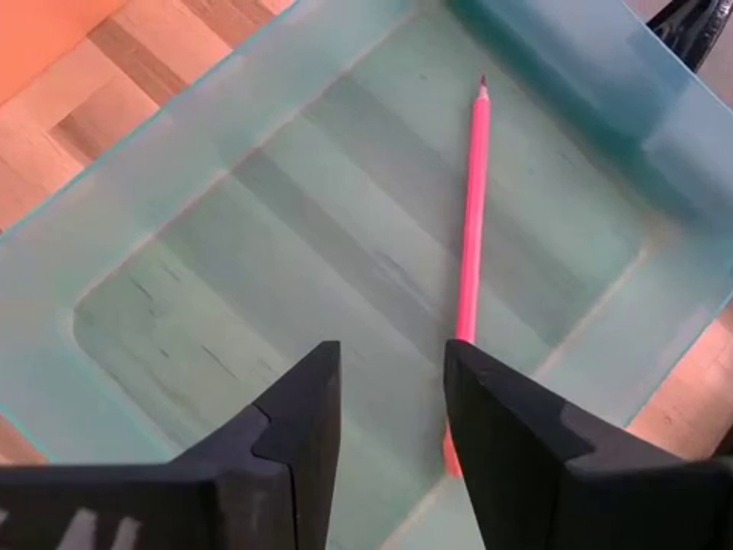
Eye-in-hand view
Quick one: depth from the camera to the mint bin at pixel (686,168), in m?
0.229 m.
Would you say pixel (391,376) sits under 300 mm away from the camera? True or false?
True.
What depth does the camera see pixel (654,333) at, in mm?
251 mm.
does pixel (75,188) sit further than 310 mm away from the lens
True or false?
False.
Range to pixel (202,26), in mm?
235 mm.
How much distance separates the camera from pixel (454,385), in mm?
98 mm.
